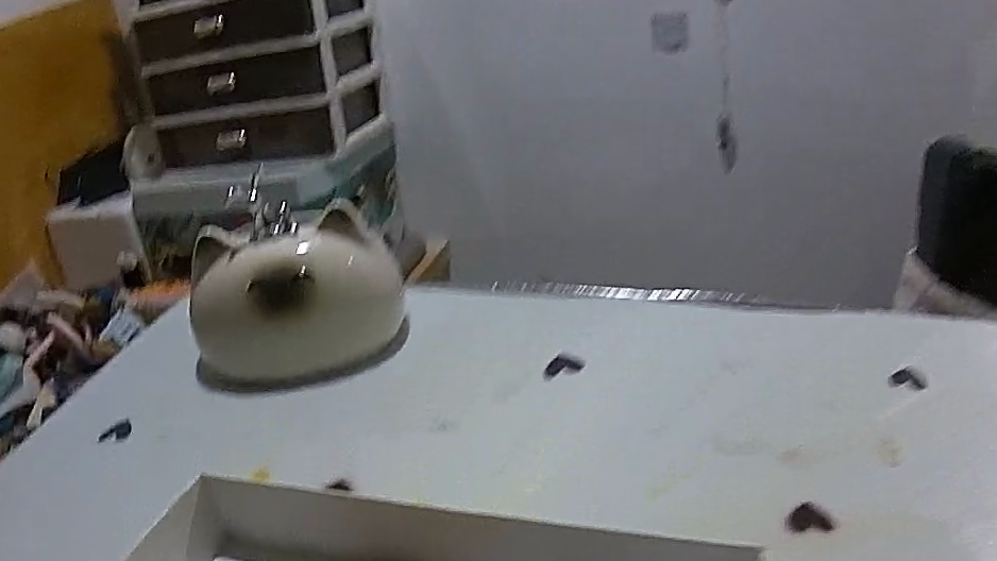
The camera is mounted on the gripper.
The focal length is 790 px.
Q: If the robot turned its wrist camera as little as possible so that the shallow white box at (253,545) ended up dead centre, would it turn left or right?
A. left
B. right
A: A. left
Q: Rotate the picture 90 degrees clockwise: which edge, top or bottom, is the ceramic cat-shaped pot at (306,301) now closer to?
A. bottom
B. top
A: B. top
